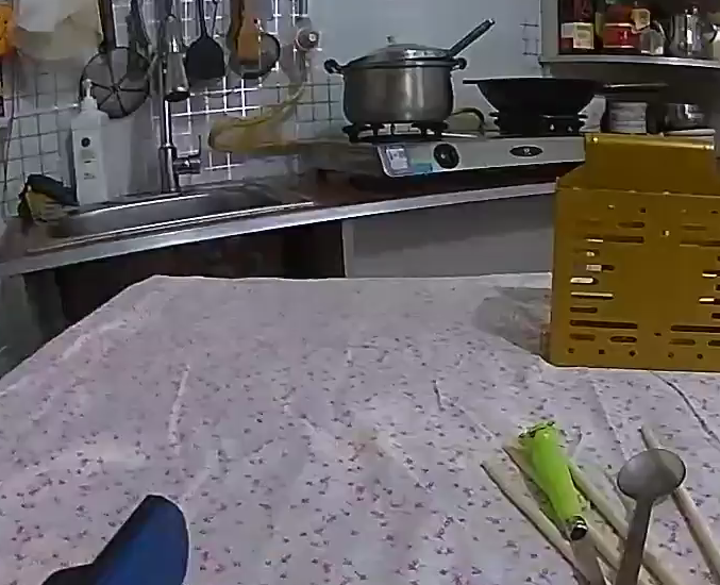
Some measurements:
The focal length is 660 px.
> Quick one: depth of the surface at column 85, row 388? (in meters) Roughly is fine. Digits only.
0.45
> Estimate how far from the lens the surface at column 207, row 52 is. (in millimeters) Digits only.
1391
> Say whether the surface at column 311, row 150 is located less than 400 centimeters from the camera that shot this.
yes
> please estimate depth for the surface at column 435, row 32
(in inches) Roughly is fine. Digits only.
71
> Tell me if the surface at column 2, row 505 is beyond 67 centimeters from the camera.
no
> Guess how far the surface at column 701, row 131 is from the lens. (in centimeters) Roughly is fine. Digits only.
192
